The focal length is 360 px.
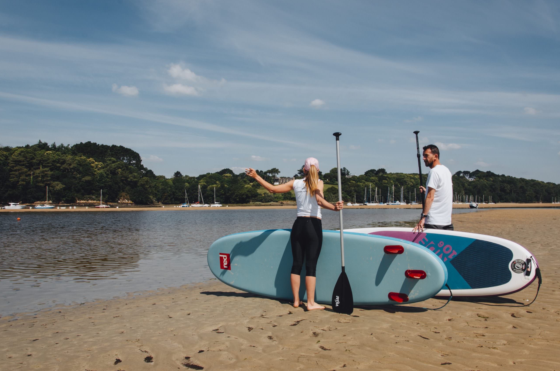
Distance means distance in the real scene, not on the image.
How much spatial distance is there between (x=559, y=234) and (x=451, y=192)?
39.6 feet

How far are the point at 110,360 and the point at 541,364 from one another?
3.11 meters

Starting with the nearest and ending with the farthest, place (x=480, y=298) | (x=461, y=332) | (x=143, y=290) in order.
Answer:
(x=461, y=332) < (x=480, y=298) < (x=143, y=290)

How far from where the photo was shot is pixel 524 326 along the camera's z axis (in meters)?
3.33

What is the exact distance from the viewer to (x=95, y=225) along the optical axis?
83.6ft

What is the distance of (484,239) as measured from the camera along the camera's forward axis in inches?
172

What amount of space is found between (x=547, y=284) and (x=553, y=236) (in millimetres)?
9270

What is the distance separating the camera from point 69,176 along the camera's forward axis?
77.0 metres

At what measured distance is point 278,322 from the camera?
361 cm

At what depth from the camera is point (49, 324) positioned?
4140mm

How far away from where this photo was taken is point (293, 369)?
8.18 ft

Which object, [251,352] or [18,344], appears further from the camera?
[18,344]

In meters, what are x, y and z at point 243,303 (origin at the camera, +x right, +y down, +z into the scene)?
(-0.46, 1.47, 4.50)

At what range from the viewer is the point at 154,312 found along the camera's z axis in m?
4.39

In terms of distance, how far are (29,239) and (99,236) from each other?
2772 millimetres

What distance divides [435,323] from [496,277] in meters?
1.32

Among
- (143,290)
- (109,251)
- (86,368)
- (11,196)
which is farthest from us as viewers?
(11,196)

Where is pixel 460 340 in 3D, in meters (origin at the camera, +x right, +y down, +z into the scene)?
(1.51, 1.29, 3.01)

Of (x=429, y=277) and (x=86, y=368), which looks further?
(x=429, y=277)

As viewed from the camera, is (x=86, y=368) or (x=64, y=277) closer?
(x=86, y=368)

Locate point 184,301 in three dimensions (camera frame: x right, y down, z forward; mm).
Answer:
(-1328, 1609, 4992)

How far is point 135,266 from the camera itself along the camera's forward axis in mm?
8725

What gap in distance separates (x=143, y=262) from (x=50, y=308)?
4.23 metres
